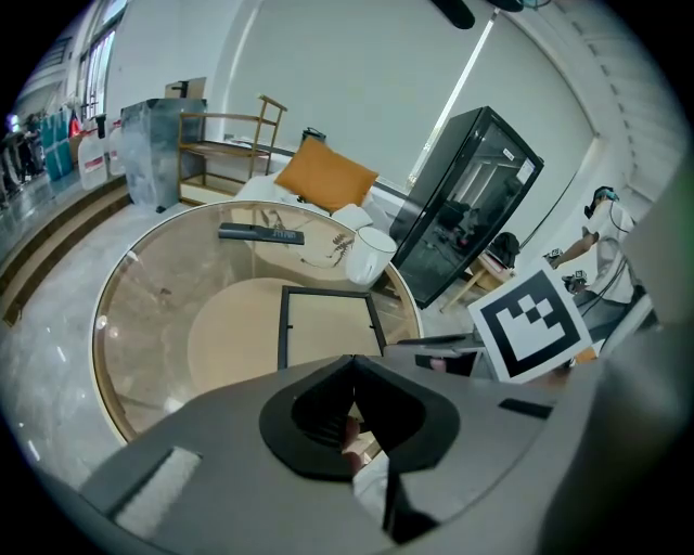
lens-to-orange cushion seen at x=325, y=173 distance: 870 mm
lens-to-black remote seen at x=260, y=233 distance: 302 mm
lens-to-point at x=382, y=214 distance: 965 mm
lens-to-point at x=313, y=177 distance: 862 mm
lens-to-point at x=490, y=234 distance: 612 mm
lens-to-point at x=361, y=259 distance: 271 mm
the point at x=223, y=182 z distance from camera: 1029 mm
